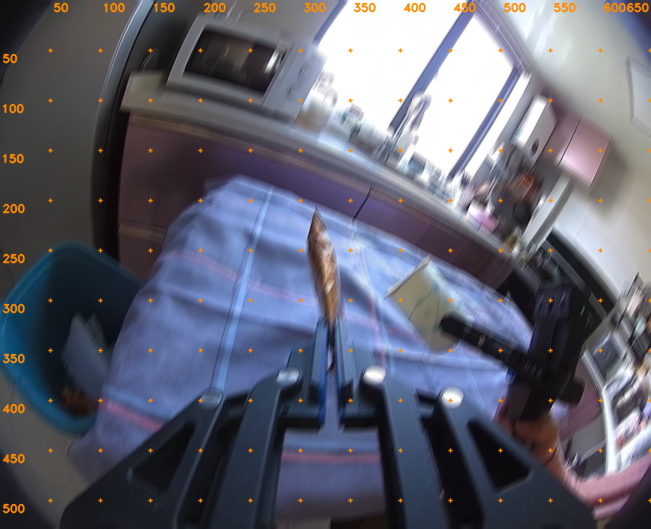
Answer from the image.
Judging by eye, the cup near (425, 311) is 20.0 cm from the camera.
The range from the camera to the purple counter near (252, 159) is 56.7 cm.
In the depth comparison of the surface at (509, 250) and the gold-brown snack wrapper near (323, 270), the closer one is the gold-brown snack wrapper near (323, 270).
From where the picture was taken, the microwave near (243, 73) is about 55.0 cm away.
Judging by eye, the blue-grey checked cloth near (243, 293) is 23.3 cm from the camera.
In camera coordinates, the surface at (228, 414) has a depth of 6.6 cm.
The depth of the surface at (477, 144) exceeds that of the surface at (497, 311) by 96.1 cm.
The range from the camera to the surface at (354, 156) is 74.2 cm.
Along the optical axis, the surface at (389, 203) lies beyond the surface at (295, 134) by 22.1 cm.
